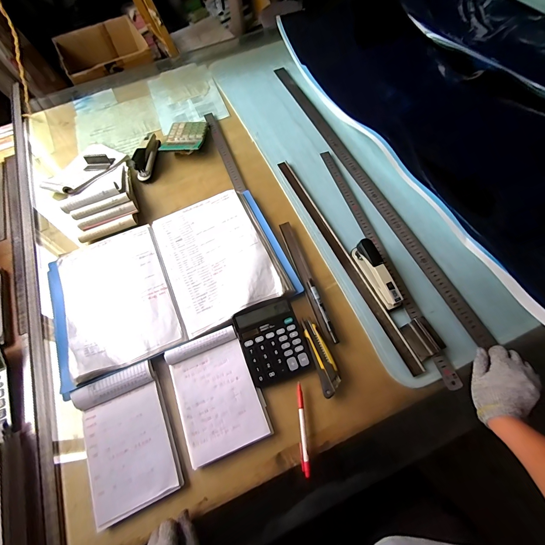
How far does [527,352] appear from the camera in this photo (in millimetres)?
1288

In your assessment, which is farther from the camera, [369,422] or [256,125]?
[256,125]

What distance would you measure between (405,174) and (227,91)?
0.63 m

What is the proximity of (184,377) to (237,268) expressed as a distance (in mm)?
233

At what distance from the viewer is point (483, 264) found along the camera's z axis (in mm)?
616

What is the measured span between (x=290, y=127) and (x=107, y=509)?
93.6cm

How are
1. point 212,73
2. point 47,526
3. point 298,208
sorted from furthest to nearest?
point 212,73, point 298,208, point 47,526

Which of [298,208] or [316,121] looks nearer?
[298,208]

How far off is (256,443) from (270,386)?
9.6cm

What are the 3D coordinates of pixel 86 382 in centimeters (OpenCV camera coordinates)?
(-33.0, 19.5, 52.3)

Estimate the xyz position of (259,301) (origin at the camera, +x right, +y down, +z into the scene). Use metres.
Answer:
(-0.025, 0.058, 0.581)

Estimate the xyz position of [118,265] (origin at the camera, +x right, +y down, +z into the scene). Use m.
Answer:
(-0.336, -0.015, 0.643)

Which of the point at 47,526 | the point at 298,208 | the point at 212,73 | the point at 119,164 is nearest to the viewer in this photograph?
the point at 47,526

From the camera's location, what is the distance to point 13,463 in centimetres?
50.2

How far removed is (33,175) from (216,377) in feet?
2.52

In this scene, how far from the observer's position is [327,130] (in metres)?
0.83

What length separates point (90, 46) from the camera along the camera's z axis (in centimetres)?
163.1

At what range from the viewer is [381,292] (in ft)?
1.93

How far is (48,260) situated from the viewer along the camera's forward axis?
0.68 m

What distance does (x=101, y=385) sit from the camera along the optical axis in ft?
1.75

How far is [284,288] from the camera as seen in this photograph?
588 millimetres

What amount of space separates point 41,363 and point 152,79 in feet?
3.07

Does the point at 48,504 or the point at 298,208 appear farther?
the point at 298,208
